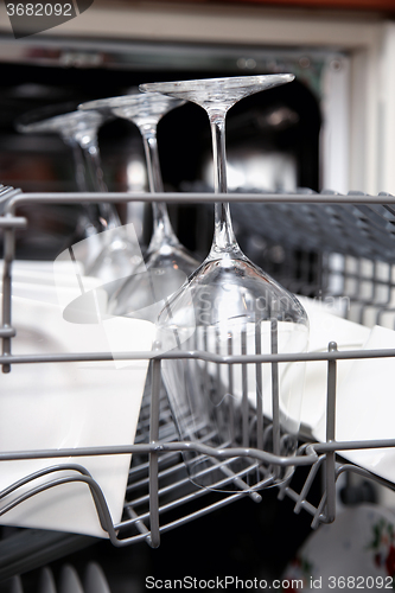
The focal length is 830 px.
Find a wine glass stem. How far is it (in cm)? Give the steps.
Position in the image: (221, 187)
Endpoints: (217, 112), (225, 252)
Apparent size = √((225 - 217)² + (252 - 112)²) = 140 px
Actual size ≈ 7.3 cm
Depth = focal length × actual size / apparent size = 830 × 7.3 / 140 = 43.3 cm
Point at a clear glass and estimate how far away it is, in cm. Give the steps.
Position in the image: (233, 327)
Endpoints: (215, 78), (240, 488)
Apparent size = √((240 - 215)² + (488 - 78)²) = 411 px
Actual size ≈ 21.4 cm
Depth = focal length × actual size / apparent size = 830 × 21.4 / 411 = 43.2 cm
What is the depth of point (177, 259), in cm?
53.0
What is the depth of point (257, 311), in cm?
41.8
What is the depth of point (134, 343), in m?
0.43
